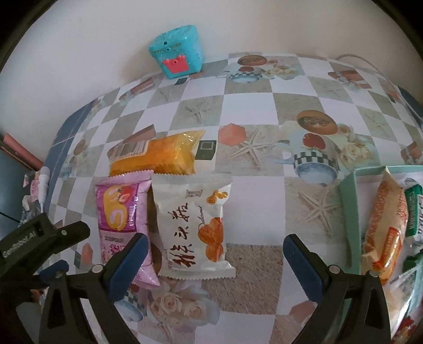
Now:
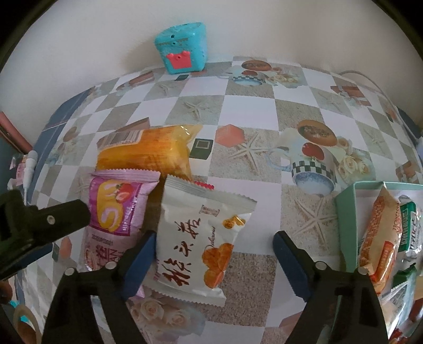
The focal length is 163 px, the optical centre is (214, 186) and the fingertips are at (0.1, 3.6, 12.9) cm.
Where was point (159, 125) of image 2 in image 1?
[164, 132]
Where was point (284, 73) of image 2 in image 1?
[280, 65]
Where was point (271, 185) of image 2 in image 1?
[273, 179]
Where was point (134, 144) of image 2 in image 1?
[141, 155]
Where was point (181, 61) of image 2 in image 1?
[178, 65]
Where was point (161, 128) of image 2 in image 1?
[166, 137]
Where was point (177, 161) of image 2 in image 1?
[183, 167]
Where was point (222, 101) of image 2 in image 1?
[221, 101]
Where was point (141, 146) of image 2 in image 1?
[148, 157]
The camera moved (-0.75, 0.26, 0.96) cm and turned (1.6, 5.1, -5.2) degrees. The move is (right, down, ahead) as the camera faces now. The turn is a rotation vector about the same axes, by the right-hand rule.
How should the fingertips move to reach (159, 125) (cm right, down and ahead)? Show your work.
Same point in image 1: (164, 132)
Lens distortion: small
With the camera's turn undone = (164, 132) rotated by (-1.6, -5.1, 5.2) degrees = (153, 130)
Parallax in x = 153 − 159 = -6 px, too small to triangulate
Estimated depth ≈ 18.1 cm
Right of the camera ≈ -6.8 cm
Down from the camera ≈ -7.4 cm
From the fingertips = (right, down, depth) − fingertips = (-6.8, -7.4, 18.1) − (0.1, 3.6, 12.9) = (-6.9, -11.0, 5.2) cm
Between the fingers? no
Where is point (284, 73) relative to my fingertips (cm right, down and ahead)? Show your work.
Same point in image 1: (280, 65)
Lens distortion: too large to triangulate
Estimated depth ≈ 21.0 cm
Right of the camera ≈ 11.9 cm
Down from the camera ≈ -19.2 cm
From the fingertips = (right, down, depth) − fingertips = (11.9, -19.2, 21.0) − (0.1, 3.6, 12.9) = (11.8, -22.8, 8.1) cm
Between the fingers? no
